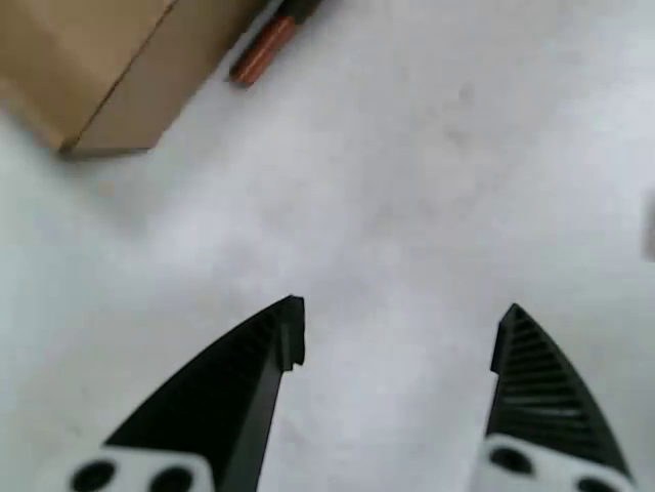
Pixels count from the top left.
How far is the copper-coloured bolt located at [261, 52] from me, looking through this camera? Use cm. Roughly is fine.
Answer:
16
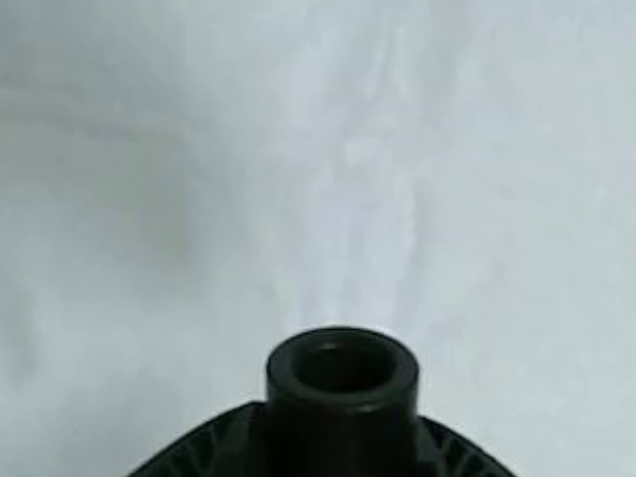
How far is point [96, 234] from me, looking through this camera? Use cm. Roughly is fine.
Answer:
17
